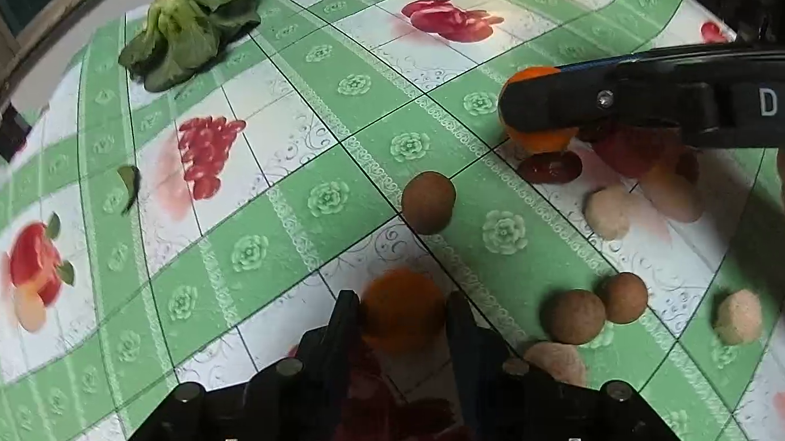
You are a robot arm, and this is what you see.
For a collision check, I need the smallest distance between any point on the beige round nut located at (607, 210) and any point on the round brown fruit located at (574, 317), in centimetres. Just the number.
3.4
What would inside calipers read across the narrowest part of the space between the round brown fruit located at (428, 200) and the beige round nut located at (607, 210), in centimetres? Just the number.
6.0
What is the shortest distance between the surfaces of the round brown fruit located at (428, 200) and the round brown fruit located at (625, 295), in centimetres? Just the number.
6.8
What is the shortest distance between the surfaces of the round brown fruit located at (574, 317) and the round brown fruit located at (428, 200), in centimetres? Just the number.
5.2
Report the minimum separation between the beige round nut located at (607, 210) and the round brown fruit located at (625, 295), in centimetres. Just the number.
2.3
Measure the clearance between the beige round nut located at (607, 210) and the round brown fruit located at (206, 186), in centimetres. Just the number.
19.4
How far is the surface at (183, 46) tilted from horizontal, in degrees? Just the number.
40
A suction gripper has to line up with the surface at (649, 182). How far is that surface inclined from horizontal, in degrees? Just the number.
0
